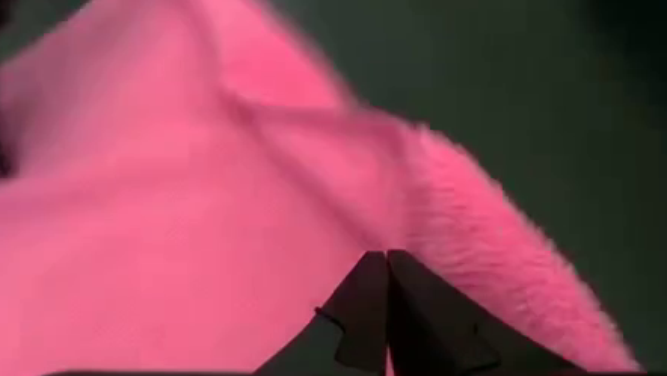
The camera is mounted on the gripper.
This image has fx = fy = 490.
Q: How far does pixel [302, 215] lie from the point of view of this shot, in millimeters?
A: 168 mm
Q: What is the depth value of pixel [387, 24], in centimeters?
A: 20.8 cm
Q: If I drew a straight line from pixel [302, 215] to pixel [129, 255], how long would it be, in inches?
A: 2.5 in
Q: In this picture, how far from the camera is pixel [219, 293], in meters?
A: 0.159 m
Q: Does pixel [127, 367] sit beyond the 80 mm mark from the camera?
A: Yes
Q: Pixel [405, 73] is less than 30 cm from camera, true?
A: Yes
